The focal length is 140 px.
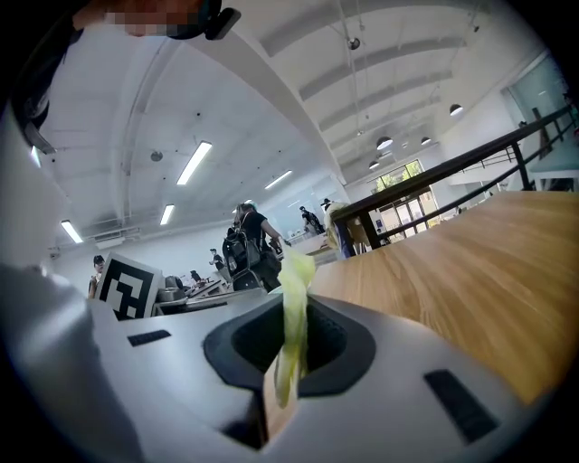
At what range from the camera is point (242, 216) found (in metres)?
1.258

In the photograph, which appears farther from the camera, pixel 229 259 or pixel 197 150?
pixel 197 150

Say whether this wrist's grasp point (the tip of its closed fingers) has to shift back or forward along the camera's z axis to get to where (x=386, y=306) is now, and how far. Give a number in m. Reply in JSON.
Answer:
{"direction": "forward", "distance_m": 0.166}

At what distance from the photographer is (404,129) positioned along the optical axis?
146.94 inches

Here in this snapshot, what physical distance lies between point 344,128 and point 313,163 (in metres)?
1.577

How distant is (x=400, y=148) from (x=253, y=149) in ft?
18.574

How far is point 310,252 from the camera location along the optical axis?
1218 mm

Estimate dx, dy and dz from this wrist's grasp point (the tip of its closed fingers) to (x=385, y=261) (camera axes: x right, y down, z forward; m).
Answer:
(0.369, 0.087, 0.371)

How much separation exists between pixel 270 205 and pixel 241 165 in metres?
2.297

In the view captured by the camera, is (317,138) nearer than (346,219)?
No

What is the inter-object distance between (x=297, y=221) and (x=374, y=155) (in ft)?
14.324

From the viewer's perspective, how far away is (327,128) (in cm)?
341.8

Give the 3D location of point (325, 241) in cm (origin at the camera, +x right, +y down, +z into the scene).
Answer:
(30.6, 15.3, 136.4)

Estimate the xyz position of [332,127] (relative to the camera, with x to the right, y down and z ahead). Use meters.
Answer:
(1.088, -2.925, 3.389)

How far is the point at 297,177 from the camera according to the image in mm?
5122

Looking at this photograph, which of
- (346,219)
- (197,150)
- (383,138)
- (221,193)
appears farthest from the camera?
(221,193)

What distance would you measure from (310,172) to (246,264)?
182.48 inches

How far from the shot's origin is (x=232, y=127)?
2.444 meters

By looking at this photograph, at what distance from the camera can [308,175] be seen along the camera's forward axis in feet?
16.517

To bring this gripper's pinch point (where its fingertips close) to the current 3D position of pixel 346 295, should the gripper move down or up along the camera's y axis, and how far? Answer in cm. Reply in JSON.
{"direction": "down", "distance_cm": 17.2}

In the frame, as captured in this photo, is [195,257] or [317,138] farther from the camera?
[195,257]

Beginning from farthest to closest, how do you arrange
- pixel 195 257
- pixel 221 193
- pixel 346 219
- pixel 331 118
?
pixel 221 193 > pixel 195 257 > pixel 331 118 > pixel 346 219

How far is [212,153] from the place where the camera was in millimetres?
2823

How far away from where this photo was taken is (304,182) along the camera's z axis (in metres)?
5.234

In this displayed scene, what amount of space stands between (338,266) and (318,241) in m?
0.857

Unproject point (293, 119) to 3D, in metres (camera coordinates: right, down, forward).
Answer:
(-0.019, -1.191, 1.284)

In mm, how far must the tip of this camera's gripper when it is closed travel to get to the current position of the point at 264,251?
1086
